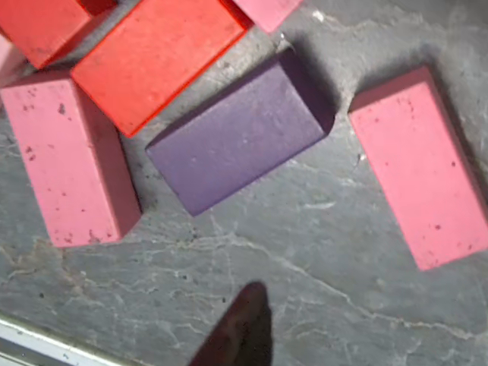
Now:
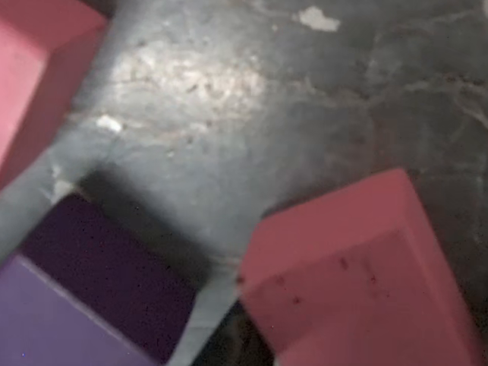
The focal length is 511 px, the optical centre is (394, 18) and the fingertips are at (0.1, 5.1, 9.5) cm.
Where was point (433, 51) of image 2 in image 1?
[483, 12]
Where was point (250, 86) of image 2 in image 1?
[392, 12]
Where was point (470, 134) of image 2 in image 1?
out of view
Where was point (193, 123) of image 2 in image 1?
[359, 24]
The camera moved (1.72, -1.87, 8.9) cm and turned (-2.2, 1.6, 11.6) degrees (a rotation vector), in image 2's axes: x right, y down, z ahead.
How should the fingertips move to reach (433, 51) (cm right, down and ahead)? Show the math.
Match in image 1: (483, 12)
Lens distortion: small
Without the rotation = (483, 12) rotated by (2.2, -1.6, -11.6) degrees = (464, -24)
Disparity in y = -24 - 51 = -75 px
Pixels from centre = -24 - 18 = -42 px
Depth = (focal length * move down - pixels from centre * move ahead) / disparity = (511 * (-1.87) - (-42) * 8.9) / (-75) = (-955.57 - (-373.8)) / (-75) = -581.77 / (-75) = 7.8 cm
Right of the camera = (x - centre x) * depth / focal length = (433 - 394) * 7.8 / 511 = 0.6 cm
Down from the camera = (y - centre y) * depth / focal length = (51 - 18) * 7.8 / 511 = 0.5 cm
From the fingertips = (right, down, depth) - fingertips = (0.6, 0.5, 7.8) - (0.1, 5.1, 9.5) = (0.5, -4.6, -1.7) cm
If I closed now, would that point be between the fingertips? no
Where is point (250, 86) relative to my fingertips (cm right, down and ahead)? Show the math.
Match in image 1: (392, 12)
Lens distortion: small
Without the rotation = (392, 12) rotated by (2.2, -1.6, -11.6) degrees = (375, -6)
Disparity in x = 375 - 250 = 125 px
Pixels from centre = 375 - 394 = -19 px
Depth = (focal length * move right - pixels from centre * move ahead) / disparity = (511 * 1.72 - (-19) * 8.9) / 125 = (878.92 - (-169.1)) / 125 = 1048.02 / 125 = 8.4 cm
Right of the camera = (x - centre x) * depth / focal length = (250 - 394) * 8.4 / 511 = -2.4 cm
Down from the camera = (y - centre y) * depth / focal length = (86 - 18) * 8.4 / 511 = 1.1 cm
From the fingertips = (right, down, depth) - fingertips = (-2.4, 1.1, 8.4) - (0.1, 5.1, 9.5) = (-2.5, -4.0, -1.1) cm
If I closed now, would that point be between the fingertips? no
